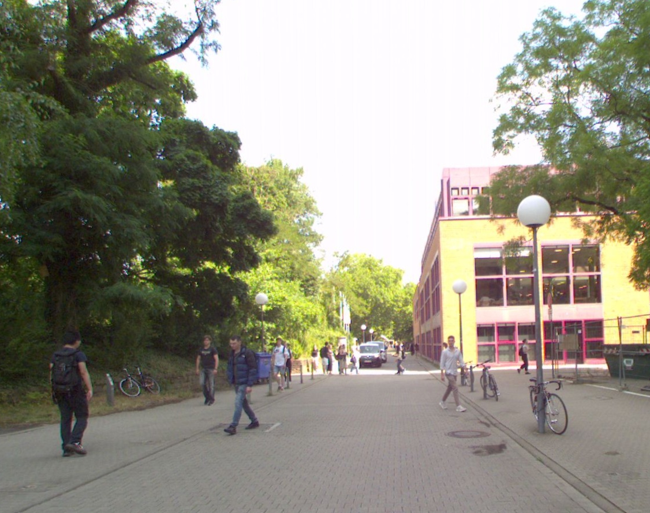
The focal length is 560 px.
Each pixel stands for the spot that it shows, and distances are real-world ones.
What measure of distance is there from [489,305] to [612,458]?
29.2m

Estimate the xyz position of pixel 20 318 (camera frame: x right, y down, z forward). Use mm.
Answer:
(-7182, 1592, 14571)

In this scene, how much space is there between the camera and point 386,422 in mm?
11149

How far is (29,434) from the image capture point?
10.4 m

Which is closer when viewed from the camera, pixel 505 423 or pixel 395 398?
pixel 505 423

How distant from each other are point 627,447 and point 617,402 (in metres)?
5.85

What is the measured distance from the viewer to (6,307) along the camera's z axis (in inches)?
598

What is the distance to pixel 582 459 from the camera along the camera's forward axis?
6523mm

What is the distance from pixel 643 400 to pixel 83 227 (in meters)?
15.3

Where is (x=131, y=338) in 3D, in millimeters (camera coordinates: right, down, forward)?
(-5615, 2498, 17460)

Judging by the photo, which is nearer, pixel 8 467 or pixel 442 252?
pixel 8 467

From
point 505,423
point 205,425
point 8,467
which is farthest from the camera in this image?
point 205,425

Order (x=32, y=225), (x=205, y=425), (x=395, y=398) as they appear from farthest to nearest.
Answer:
1. (x=395, y=398)
2. (x=32, y=225)
3. (x=205, y=425)

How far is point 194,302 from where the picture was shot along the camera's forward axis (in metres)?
22.4

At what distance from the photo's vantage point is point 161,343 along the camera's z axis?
70.4 feet

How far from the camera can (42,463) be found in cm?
788

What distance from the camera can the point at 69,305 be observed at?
16835 mm

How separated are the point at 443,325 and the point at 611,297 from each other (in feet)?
34.4

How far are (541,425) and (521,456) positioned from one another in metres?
1.83

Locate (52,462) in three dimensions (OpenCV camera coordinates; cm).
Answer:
(-364, 280, 785)

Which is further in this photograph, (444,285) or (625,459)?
(444,285)

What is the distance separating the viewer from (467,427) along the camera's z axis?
33.0ft

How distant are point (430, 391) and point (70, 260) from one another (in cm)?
1177
